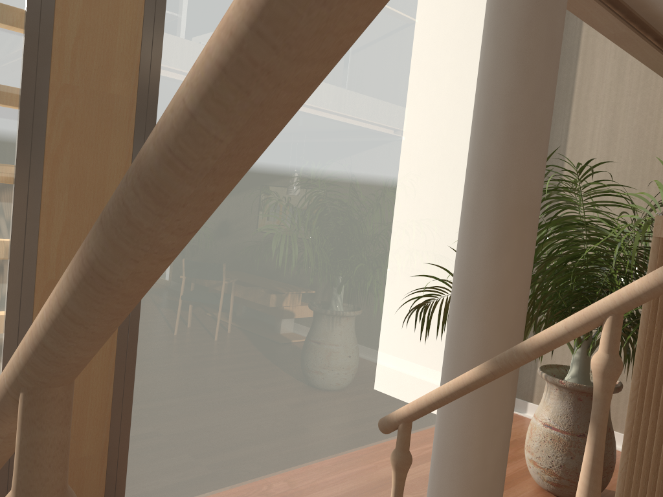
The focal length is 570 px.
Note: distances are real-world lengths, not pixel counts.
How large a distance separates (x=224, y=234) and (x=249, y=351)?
67 cm

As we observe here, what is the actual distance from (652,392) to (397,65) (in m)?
2.80

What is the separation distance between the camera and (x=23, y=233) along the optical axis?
2.28 m

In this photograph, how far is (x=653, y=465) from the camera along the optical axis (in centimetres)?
126

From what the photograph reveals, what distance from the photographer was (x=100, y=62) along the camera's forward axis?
7.86 ft

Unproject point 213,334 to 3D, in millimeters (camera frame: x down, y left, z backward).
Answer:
(442, 609, -2959)

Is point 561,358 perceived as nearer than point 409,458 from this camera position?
No

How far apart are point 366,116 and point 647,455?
8.60 feet

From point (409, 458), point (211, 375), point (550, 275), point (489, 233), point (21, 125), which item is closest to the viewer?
point (409, 458)

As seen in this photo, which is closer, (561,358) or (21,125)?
(21,125)

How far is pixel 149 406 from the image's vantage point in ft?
9.06

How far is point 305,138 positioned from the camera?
10.6ft

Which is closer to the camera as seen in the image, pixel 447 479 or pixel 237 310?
pixel 447 479

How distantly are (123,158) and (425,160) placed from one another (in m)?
2.14

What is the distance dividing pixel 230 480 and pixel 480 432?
2.08 metres

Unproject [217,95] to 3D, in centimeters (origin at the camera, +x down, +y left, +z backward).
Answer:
(-5, 4, -20)

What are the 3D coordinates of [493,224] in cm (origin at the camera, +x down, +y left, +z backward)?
(-6, -41, -145)

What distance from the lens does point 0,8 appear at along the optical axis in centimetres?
213

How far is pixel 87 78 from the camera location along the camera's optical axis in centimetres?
237

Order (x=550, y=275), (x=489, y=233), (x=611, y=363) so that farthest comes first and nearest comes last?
(x=550, y=275)
(x=489, y=233)
(x=611, y=363)

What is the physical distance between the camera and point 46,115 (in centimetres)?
228

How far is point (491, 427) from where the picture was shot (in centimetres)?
148

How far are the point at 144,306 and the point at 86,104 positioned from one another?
0.93 metres
